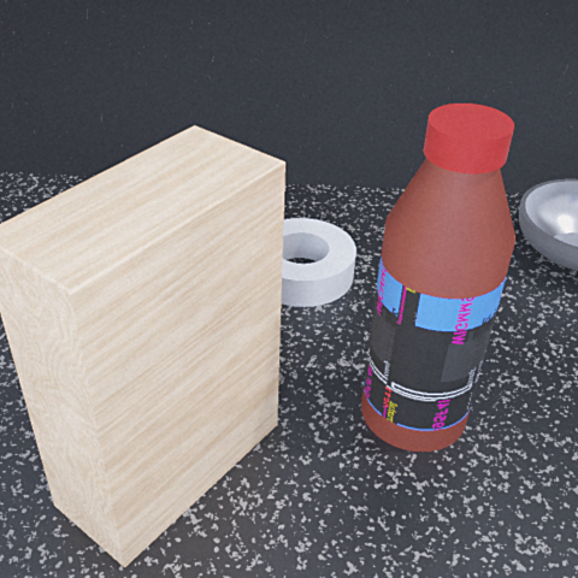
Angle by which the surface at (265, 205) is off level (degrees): 90
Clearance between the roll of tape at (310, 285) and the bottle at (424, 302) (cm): 6.4
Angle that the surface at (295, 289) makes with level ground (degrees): 90
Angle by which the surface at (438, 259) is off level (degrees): 70
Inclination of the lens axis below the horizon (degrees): 39
